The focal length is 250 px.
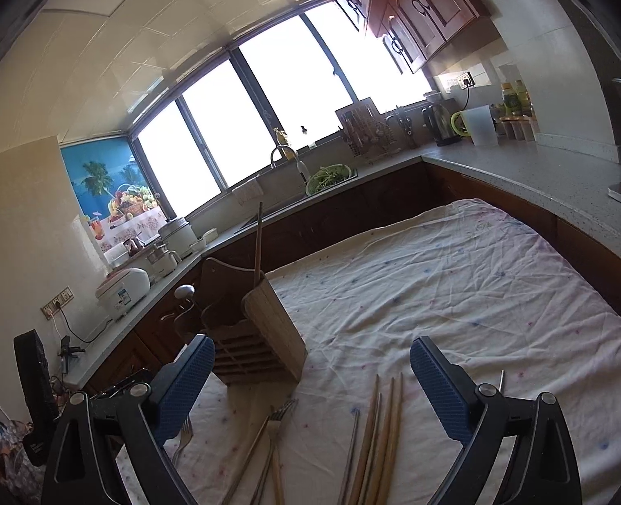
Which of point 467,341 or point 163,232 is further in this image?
point 163,232

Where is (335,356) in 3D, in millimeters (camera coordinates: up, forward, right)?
(-140, 321, 33)

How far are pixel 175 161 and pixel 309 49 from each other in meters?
1.572

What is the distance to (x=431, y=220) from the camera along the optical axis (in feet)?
1.692

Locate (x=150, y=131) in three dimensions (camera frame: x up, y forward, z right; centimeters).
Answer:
(124.8, 195.4, -160.6)

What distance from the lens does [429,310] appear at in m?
0.308

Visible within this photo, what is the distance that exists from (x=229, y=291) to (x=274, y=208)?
1482 millimetres

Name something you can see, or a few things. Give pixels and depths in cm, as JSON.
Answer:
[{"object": "fork", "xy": [279, 415], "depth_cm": 26.2}, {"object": "thin metal rod", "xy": [501, 380], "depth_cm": 16.5}]

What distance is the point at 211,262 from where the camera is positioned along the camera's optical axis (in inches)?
13.03

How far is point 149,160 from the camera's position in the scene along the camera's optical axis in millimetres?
2082

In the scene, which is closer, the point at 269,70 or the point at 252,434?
the point at 252,434

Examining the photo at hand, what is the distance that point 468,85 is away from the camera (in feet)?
3.422

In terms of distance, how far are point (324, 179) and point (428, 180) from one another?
64.4cm

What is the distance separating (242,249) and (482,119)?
1401 mm

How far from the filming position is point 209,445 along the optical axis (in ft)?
0.804

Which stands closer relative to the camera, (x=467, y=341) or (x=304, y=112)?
(x=467, y=341)

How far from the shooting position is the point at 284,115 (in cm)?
178.9

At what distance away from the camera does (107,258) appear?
1.366 m
